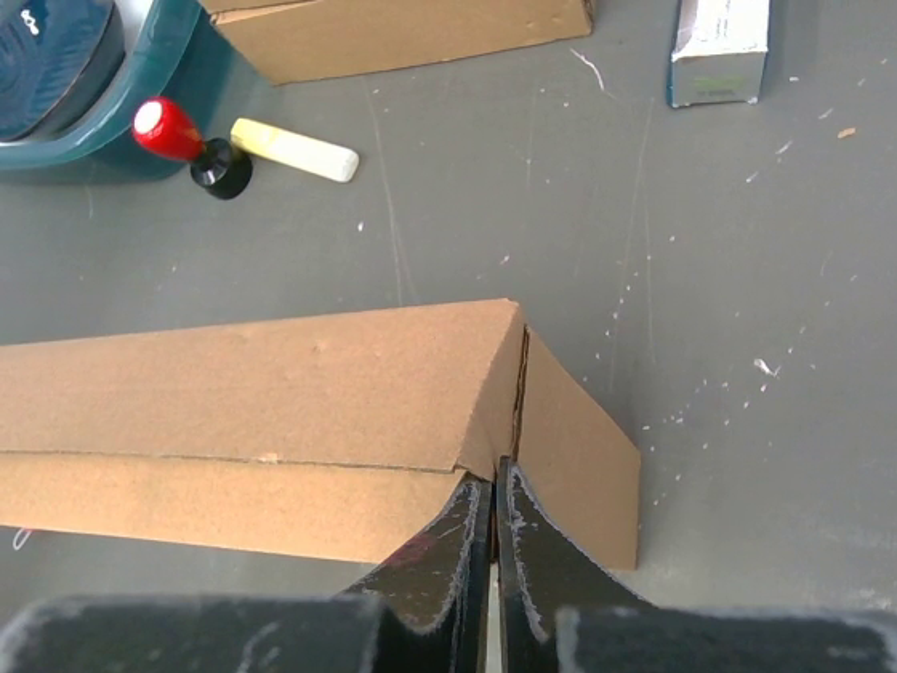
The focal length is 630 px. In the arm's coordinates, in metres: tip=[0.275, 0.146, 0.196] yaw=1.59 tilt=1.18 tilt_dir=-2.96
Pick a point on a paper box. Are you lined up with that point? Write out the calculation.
Paper box: at (293, 40)
Spot straight below the gripper: (588, 507)
Gap right in the image ≈ -0.214 m
Gap up in the image ≈ 0.331 m
Image right, in the arm's axes = (cos(yaw), sin(yaw)) = (cos(1.59), sin(1.59)) = (-0.019, 1.000)
Image up, in the arm's axes = (-sin(yaw), cos(yaw)) = (-1.000, -0.019)
Move = gap right · image right + gap up · image up = -0.214 · (-0.019, 1.000) + 0.331 · (-1.000, -0.019) = (-0.327, -0.220) m
Goal = tip + move = (0.275, 0.146) + (-0.327, -0.220) = (-0.052, -0.074) m
Length of the move = √((-0.327)² + (-0.220)²) = 0.394 m
Lined up (within 0.02 m)? 0.394 ≥ 0.02, so no
